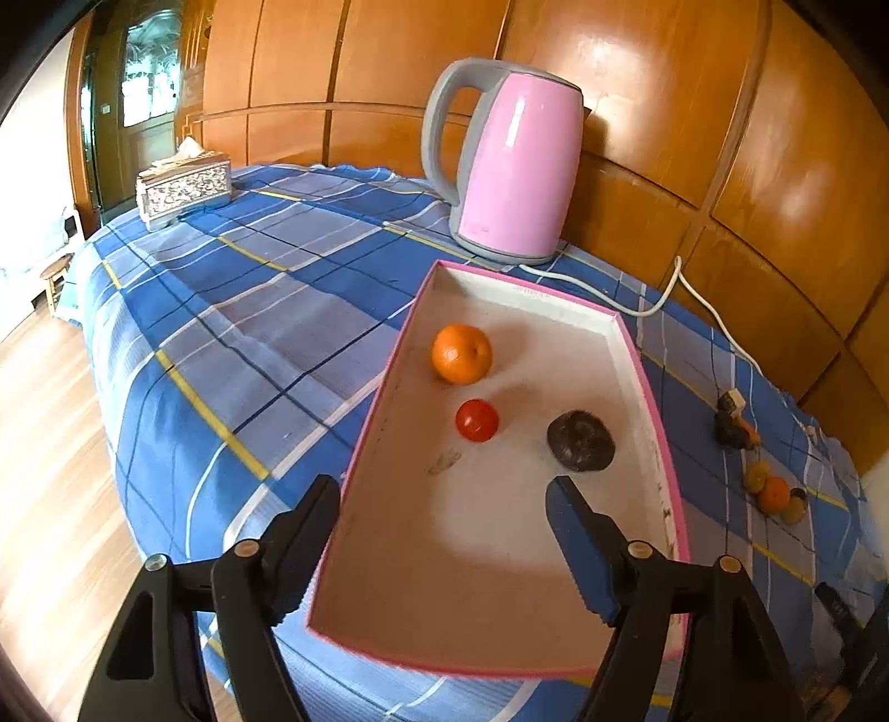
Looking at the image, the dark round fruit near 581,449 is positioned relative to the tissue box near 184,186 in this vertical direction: down.
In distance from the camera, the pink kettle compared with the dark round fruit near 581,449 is farther.
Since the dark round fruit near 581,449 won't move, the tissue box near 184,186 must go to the right in the image to meet it.
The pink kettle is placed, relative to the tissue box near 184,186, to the right in this shot.
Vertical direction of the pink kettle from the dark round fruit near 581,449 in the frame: up
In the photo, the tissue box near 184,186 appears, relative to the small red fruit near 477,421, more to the left.
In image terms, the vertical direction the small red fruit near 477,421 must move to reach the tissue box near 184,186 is up.
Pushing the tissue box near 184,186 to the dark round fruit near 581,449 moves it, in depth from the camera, closer
